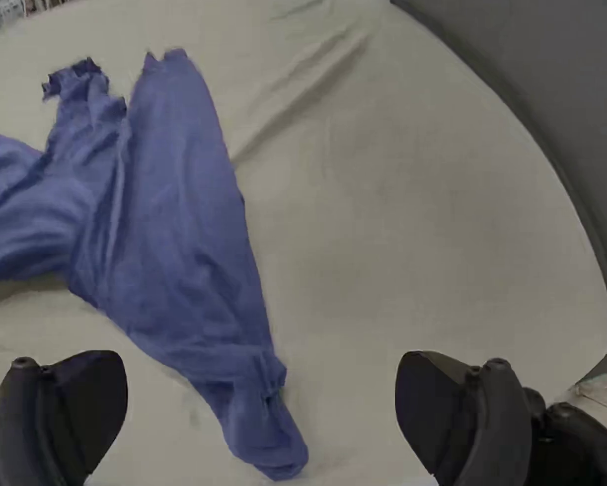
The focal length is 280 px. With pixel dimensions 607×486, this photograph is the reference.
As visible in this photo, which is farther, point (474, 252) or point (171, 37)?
point (171, 37)

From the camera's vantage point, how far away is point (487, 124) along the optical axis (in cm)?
44.0

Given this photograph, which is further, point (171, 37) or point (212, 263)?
point (171, 37)

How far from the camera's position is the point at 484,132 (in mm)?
422

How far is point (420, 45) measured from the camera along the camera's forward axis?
0.601 m

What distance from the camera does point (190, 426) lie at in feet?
0.559

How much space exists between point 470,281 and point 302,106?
0.299 metres

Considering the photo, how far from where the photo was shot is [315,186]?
0.953ft

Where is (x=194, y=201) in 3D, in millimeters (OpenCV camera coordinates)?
(-99, -38, 243)

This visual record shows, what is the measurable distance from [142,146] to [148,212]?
0.094 meters

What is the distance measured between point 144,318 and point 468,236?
338 millimetres

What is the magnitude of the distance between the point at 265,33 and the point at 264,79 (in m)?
0.213

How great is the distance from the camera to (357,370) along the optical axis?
0.214m

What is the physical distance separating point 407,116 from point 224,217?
0.324 meters

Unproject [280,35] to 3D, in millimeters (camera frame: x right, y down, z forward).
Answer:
(-32, -426, 478)

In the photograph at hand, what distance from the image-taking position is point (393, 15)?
74.6 cm

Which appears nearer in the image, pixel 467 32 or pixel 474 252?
pixel 474 252

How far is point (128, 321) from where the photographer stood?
7.43 inches

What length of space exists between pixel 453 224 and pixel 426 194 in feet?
0.156

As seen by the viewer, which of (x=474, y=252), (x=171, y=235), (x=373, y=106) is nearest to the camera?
(x=171, y=235)

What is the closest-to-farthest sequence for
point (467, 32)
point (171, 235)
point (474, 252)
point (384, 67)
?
point (171, 235) < point (474, 252) < point (384, 67) < point (467, 32)

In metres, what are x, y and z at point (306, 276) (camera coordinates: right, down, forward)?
(0.003, 0.029, 0.243)

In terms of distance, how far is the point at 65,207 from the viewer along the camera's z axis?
20.2cm
